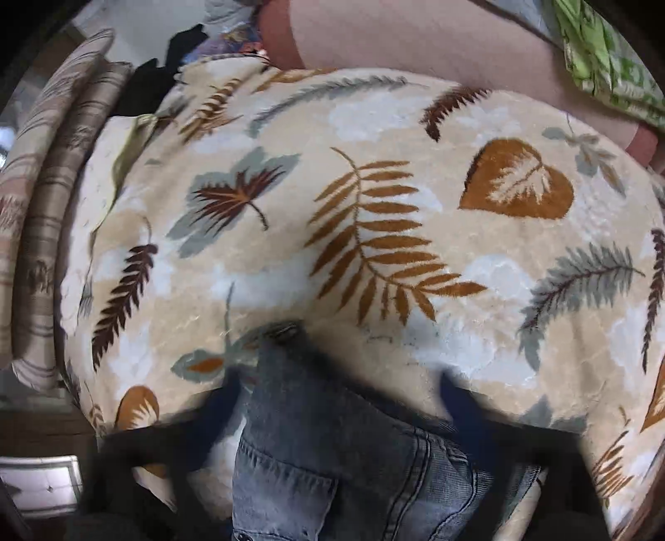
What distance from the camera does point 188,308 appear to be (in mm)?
215

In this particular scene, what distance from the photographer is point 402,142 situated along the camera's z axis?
0.717 feet

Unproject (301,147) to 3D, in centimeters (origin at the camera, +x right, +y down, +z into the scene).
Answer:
(-3.6, -15.4, 23.9)

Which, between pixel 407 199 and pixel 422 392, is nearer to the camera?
pixel 422 392

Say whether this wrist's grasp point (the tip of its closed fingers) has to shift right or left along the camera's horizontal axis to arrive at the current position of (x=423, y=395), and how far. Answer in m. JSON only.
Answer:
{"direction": "right", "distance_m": 0.061}

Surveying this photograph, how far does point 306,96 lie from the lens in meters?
0.267

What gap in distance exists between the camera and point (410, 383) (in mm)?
167

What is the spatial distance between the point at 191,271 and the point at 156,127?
15.39 inches

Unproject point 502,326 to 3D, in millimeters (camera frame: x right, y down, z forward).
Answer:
(125, 25, 162)

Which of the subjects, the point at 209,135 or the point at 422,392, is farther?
the point at 209,135

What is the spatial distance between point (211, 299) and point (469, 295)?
8.45 inches

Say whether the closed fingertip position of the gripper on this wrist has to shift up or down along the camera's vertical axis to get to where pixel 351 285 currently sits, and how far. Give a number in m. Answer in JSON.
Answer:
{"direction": "up", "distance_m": 0.042}

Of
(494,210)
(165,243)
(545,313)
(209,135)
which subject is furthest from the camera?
(209,135)

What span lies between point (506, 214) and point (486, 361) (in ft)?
0.416

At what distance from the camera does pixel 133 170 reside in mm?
315

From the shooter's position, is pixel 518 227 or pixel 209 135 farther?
pixel 209 135

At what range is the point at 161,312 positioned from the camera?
221mm

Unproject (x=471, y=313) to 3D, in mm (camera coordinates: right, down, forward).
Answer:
(100, 15, 170)

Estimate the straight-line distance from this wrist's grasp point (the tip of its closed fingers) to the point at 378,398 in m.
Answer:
0.062

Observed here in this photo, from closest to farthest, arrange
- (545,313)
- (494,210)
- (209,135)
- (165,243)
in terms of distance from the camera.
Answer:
(545,313)
(494,210)
(165,243)
(209,135)

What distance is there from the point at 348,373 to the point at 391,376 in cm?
3.1

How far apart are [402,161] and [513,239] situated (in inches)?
4.86

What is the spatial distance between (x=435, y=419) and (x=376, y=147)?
243 millimetres

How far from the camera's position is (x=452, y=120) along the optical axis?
216mm

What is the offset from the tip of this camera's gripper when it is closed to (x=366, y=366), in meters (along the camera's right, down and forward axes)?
(0.021, 0.015, 0.046)

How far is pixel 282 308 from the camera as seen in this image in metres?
0.198

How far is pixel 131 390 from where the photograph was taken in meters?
0.206
